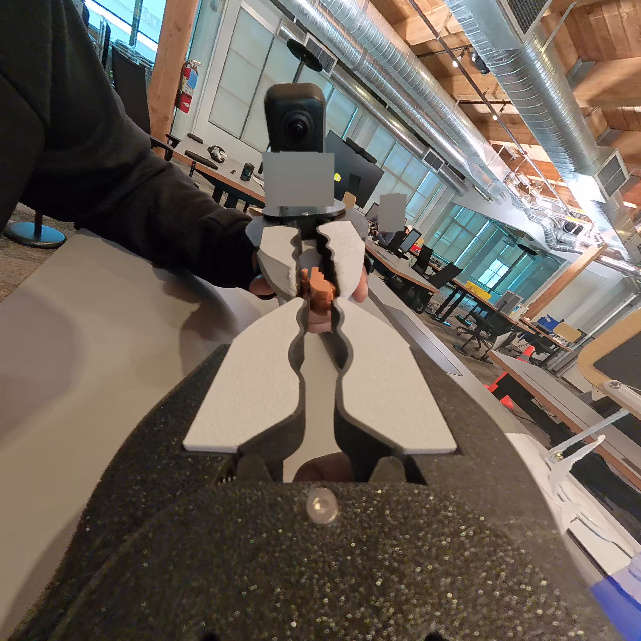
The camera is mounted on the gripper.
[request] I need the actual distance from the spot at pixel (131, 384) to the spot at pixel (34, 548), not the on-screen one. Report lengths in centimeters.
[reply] 9.9
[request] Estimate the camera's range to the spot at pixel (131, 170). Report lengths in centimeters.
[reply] 30.5
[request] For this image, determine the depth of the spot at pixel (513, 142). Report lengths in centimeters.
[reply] 449.9
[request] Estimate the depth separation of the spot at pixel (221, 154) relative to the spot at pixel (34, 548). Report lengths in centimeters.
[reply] 182.3
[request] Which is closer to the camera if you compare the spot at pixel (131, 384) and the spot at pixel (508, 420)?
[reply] spot at pixel (131, 384)
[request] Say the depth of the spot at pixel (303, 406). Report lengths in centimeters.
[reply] 7.3
